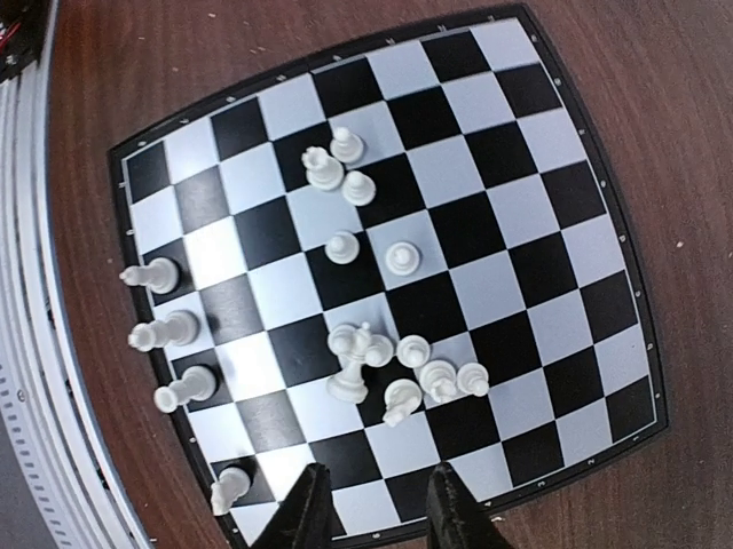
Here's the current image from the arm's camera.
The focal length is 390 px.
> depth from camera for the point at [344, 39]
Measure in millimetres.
212 mm
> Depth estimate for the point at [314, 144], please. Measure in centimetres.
19 cm
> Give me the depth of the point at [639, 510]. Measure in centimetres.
19 cm
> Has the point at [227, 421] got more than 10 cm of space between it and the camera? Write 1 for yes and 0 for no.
1
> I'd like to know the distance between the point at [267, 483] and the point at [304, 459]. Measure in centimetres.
3 cm
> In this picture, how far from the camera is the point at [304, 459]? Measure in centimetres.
19 cm
